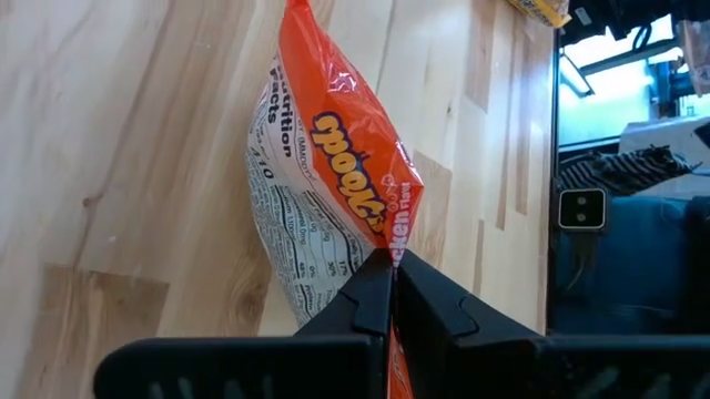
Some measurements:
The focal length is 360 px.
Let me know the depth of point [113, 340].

12.8 cm

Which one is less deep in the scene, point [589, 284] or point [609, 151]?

point [589, 284]

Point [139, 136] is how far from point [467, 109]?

25.1 cm

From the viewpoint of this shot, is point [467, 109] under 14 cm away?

nope

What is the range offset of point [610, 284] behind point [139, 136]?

22.5 cm

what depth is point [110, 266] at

13.0 cm

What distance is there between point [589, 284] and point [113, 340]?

40.9 cm

